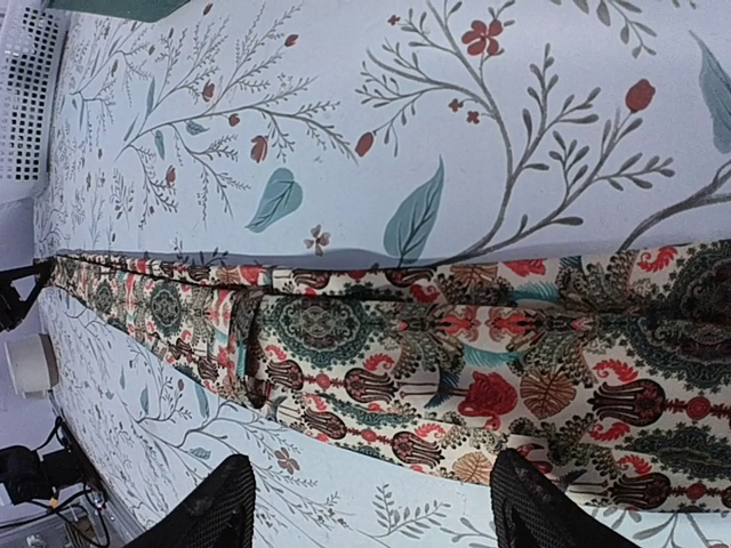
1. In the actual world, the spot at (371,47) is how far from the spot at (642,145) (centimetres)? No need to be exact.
9
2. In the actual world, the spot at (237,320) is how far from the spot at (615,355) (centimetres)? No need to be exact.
13
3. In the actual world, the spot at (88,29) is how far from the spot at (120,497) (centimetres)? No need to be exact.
57
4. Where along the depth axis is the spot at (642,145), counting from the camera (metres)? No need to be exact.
0.08
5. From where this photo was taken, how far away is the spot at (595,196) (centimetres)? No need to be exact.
9
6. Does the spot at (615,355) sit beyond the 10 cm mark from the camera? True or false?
false
